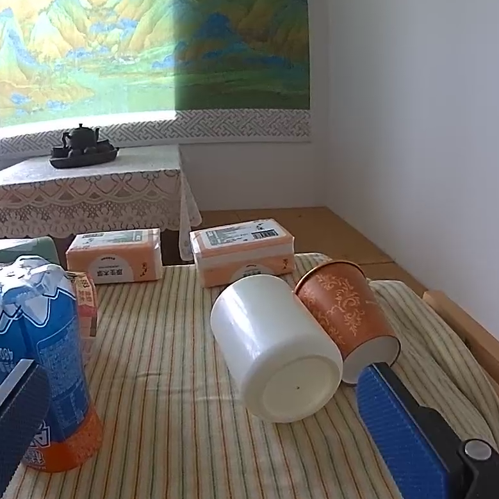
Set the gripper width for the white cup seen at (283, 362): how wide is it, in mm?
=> 66 millimetres
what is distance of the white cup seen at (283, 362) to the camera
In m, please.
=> 0.231 metres
